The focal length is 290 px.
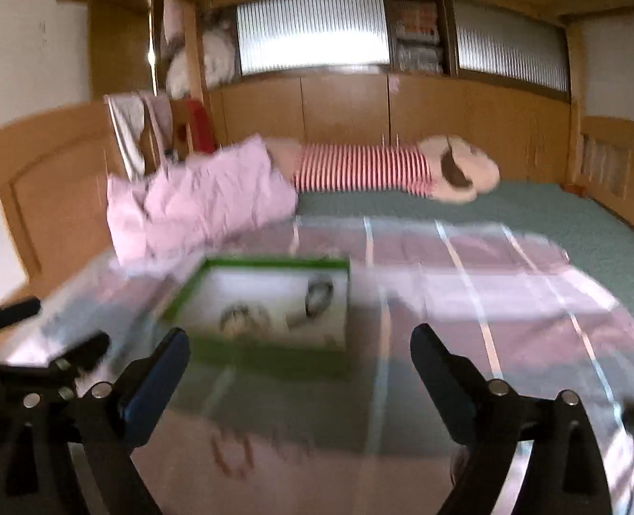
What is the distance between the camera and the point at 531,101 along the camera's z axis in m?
0.972

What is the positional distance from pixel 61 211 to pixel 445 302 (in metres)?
0.889

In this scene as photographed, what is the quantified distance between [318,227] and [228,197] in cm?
26.0

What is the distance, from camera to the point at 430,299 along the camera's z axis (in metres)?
0.488

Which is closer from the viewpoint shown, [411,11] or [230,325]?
[230,325]

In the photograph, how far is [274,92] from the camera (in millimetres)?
1144

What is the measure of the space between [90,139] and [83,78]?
5.207 feet

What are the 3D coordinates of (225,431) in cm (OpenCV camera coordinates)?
(-10.6, 21.1, 29.2)

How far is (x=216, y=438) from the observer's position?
0.282m

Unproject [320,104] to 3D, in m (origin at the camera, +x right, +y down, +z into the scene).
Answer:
(0.020, -0.673, 1.156)

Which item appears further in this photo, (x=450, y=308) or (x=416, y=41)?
(x=416, y=41)

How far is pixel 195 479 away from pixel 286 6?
160.2 centimetres

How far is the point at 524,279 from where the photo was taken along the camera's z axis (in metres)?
0.500

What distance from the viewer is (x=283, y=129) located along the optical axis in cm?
122.7

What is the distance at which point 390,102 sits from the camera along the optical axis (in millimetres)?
1113

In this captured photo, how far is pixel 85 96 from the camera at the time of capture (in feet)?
4.443

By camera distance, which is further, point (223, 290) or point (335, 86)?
point (335, 86)
